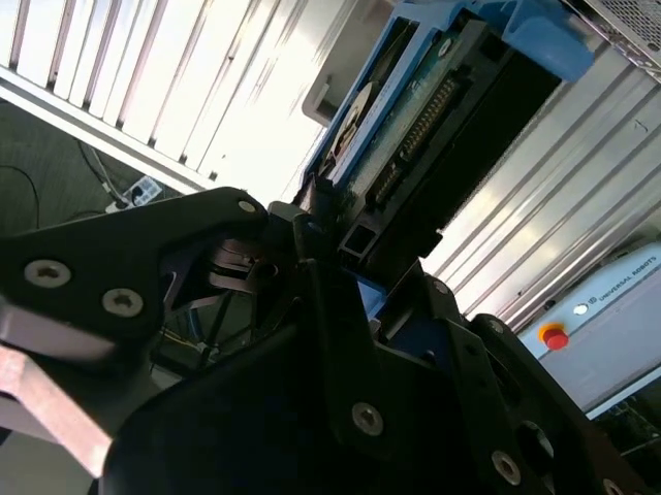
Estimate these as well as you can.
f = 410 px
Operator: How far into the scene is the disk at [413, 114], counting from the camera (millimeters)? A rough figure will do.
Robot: 111 millimetres.
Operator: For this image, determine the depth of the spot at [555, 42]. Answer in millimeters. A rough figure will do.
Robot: 88 millimetres or so.
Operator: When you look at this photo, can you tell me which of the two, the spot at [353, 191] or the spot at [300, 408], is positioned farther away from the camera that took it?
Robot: The more distant is the spot at [353, 191].
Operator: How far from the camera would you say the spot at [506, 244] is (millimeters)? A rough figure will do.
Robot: Estimated at 535 millimetres.
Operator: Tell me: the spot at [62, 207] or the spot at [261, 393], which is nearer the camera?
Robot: It's the spot at [261, 393].
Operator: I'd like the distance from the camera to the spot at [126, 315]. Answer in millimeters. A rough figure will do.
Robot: About 66 millimetres from the camera.
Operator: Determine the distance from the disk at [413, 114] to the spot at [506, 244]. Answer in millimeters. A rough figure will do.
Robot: Looks like 475 millimetres.
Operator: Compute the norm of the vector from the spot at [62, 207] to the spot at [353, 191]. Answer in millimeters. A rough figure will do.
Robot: Around 1694 millimetres.
